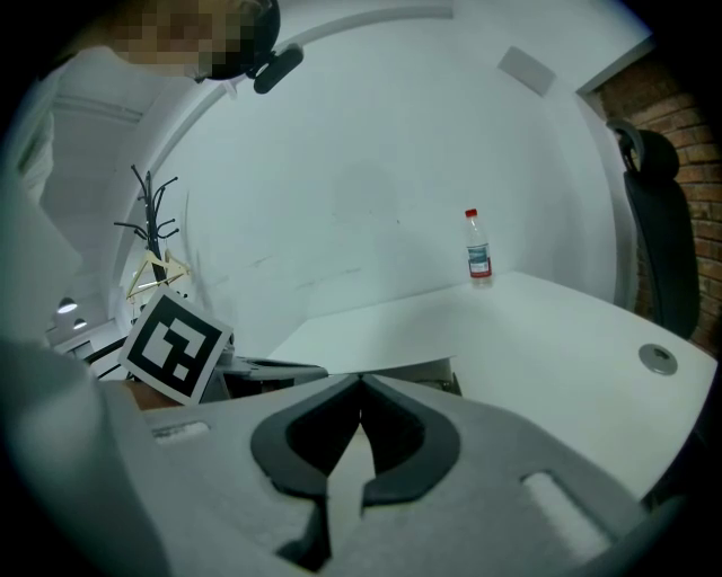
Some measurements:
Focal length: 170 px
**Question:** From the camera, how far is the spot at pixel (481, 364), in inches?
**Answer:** I'd estimate 8.1in.

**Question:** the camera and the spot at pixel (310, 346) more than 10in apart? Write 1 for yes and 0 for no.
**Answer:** 1

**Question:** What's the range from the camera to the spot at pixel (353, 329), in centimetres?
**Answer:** That's 46.0cm.

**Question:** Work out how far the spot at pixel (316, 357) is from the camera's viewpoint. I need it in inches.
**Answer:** The depth is 14.5in.

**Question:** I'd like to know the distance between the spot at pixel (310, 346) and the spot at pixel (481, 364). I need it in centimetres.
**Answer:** Looks like 38.8cm.

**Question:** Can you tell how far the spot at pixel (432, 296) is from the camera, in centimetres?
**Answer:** Its depth is about 51.6cm.

